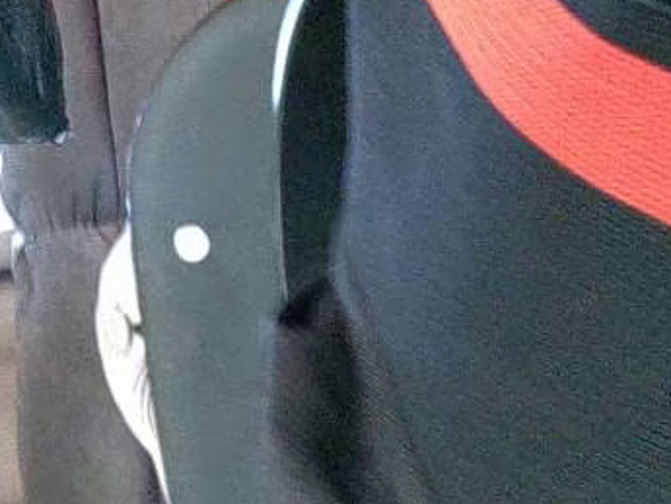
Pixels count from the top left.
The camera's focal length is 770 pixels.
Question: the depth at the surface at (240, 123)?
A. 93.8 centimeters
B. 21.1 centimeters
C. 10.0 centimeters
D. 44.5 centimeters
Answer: D

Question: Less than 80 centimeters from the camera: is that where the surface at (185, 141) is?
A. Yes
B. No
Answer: A

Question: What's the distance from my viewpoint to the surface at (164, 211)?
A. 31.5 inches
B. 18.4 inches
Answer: B

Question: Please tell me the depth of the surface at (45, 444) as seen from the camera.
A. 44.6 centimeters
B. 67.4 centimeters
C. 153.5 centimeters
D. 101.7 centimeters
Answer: D

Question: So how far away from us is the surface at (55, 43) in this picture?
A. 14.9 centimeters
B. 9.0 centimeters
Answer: B

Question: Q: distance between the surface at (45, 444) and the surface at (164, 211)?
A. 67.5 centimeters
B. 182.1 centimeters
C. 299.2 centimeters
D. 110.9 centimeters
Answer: A

